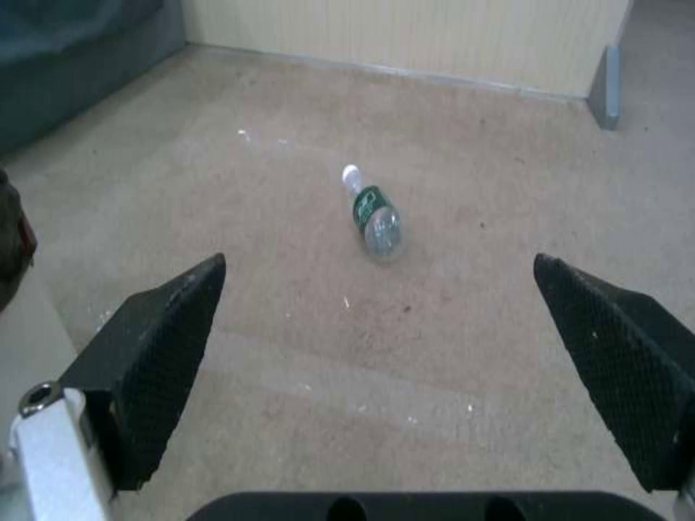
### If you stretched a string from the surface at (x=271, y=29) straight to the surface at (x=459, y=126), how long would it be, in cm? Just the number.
65.0

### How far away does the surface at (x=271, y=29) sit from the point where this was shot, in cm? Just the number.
111.2

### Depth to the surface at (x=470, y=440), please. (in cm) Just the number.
36.4

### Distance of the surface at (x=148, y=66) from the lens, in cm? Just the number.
102.6

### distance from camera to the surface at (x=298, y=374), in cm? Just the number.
40.9

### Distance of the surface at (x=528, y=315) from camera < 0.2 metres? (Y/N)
N.

